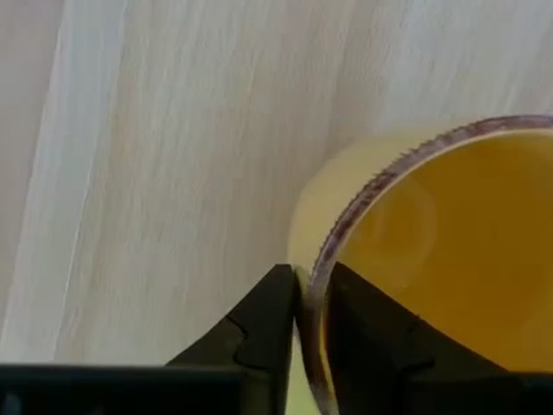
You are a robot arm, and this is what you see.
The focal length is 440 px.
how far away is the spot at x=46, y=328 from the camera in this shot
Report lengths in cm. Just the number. 23.8
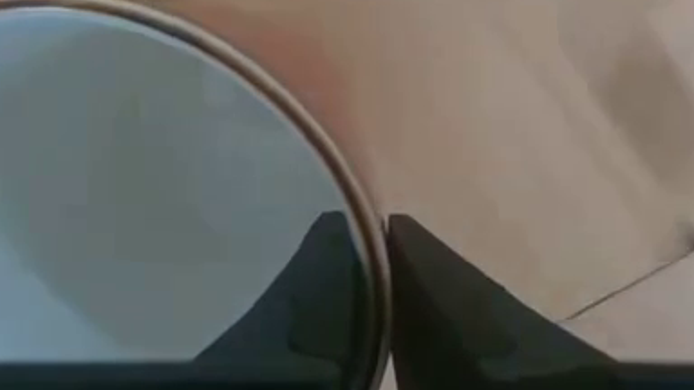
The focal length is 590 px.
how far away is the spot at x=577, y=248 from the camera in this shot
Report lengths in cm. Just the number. 26.0
